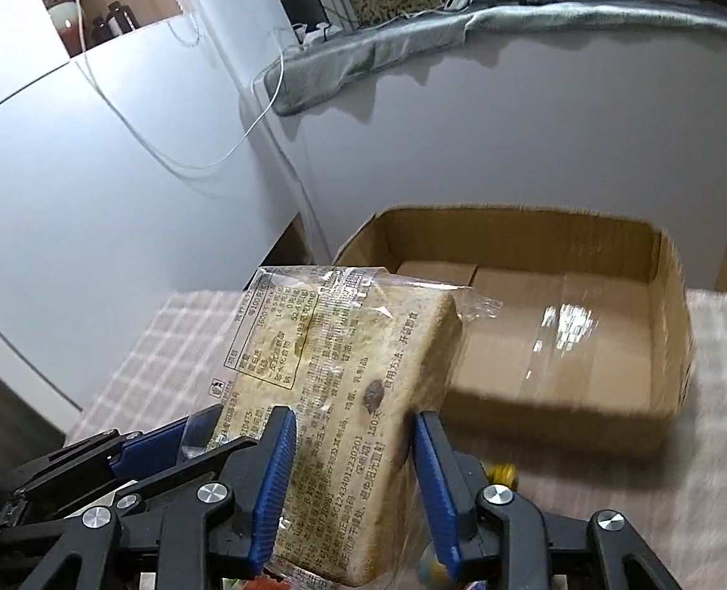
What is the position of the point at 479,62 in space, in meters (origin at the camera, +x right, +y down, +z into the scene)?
(0.192, -0.383, 0.540)

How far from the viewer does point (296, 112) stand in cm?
70.9

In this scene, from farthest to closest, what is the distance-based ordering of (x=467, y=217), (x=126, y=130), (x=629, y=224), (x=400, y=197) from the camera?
(x=400, y=197) > (x=126, y=130) > (x=467, y=217) > (x=629, y=224)

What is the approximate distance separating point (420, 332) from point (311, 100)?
68.3cm

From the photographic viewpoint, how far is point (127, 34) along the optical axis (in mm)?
444

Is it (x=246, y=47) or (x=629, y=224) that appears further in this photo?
(x=246, y=47)

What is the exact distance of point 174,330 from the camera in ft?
1.497

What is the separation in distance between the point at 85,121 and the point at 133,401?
39.4 centimetres

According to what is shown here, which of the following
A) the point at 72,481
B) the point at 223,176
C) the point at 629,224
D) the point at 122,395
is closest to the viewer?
the point at 72,481

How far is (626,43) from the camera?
41.2 centimetres

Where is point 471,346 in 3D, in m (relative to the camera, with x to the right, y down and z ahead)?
(0.083, 0.039, 0.291)

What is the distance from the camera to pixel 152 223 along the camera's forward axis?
1.745ft

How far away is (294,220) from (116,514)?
86.7 cm

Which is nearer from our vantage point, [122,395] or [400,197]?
[122,395]

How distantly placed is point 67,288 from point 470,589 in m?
0.531

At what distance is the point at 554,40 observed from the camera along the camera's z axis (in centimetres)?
46.4

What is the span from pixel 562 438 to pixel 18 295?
56.1cm

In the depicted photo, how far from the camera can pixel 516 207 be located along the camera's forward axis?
29.8 centimetres

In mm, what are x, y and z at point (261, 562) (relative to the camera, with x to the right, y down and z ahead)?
(-19, 51, 60)

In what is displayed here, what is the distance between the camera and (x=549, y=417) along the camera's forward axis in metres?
0.180

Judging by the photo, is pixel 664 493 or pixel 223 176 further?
pixel 223 176

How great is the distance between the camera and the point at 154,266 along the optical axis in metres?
0.534

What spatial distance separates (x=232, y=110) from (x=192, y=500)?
769mm
